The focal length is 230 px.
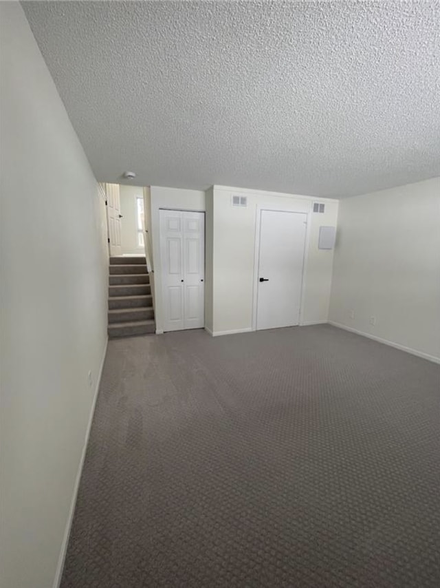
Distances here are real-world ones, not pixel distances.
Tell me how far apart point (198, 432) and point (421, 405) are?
6.93 feet

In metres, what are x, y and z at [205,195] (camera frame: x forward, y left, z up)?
(3.89, 0.25, 1.66)

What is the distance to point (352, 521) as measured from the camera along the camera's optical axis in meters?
1.25

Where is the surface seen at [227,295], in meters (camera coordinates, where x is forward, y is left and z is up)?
(3.91, -0.13, -0.02)

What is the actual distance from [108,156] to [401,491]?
3.62 meters

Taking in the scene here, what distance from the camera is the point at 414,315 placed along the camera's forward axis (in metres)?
3.30

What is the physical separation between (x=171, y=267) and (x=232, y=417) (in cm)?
260

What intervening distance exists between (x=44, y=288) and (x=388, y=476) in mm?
2278

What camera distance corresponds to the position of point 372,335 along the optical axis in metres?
3.86

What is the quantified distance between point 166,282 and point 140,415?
2.27 m

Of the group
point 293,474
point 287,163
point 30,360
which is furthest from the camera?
point 287,163

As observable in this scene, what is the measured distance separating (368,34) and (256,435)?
2.40 m

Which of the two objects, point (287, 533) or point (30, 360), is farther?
point (287, 533)

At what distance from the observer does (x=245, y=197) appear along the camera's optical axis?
12.2 feet

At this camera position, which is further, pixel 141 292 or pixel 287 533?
pixel 141 292

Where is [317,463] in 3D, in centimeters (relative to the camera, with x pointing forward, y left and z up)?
(159, -67, -116)

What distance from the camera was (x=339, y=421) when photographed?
1.97 meters

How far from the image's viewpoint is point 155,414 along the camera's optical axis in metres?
2.04

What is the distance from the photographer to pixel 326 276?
15.0ft

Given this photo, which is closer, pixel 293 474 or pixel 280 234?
pixel 293 474

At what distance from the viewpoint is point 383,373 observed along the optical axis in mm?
2773

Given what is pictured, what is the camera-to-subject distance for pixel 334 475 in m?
1.50

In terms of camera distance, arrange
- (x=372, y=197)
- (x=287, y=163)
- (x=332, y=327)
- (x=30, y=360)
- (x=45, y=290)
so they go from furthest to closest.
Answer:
(x=332, y=327)
(x=372, y=197)
(x=287, y=163)
(x=45, y=290)
(x=30, y=360)
